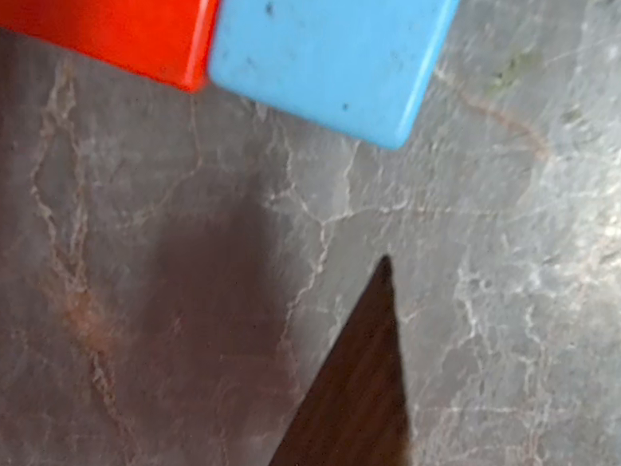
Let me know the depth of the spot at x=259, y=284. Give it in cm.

11.5

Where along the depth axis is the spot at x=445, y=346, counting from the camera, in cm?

11.6

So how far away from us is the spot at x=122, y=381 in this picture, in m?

0.128

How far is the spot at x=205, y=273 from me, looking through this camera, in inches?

4.5

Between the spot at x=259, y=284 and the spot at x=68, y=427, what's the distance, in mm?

65

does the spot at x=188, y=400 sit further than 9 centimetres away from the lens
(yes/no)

yes

